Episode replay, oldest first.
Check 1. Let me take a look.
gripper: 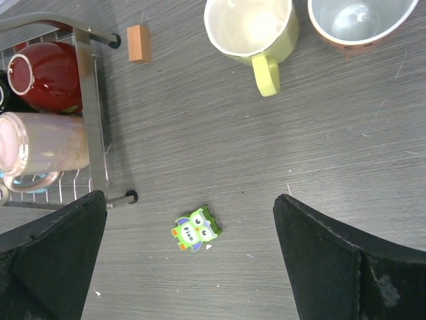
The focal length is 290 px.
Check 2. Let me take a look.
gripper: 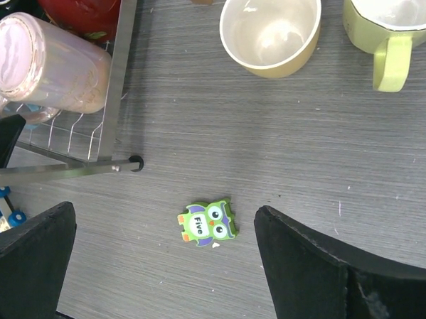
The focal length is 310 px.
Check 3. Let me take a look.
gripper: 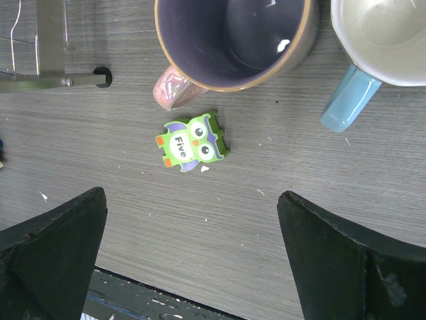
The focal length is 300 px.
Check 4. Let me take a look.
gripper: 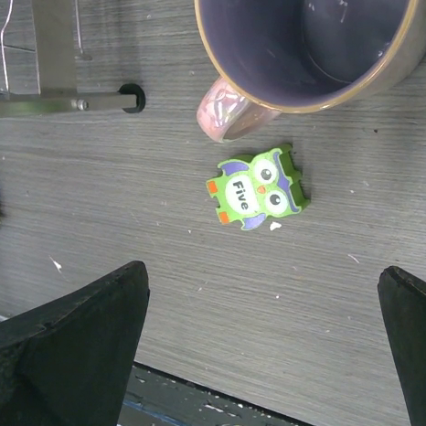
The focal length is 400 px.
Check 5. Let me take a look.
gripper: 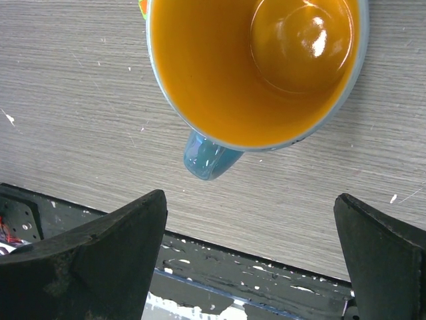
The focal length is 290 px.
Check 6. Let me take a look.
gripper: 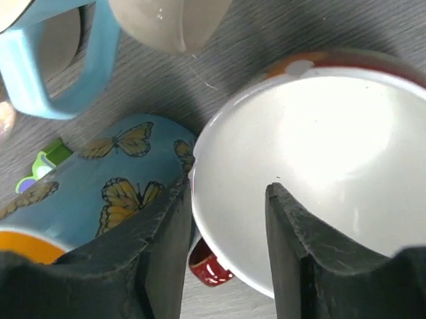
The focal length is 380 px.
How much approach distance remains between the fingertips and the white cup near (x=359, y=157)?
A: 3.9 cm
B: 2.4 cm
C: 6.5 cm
A

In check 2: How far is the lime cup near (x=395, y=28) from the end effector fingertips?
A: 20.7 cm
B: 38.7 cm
A

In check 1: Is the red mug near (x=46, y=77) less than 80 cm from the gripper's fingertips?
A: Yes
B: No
A

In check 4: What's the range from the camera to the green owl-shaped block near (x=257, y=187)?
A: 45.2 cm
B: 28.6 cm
B

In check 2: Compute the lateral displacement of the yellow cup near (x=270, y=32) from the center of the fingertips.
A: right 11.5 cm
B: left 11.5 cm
A

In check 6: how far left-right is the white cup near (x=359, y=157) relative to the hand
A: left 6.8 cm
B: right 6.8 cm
B

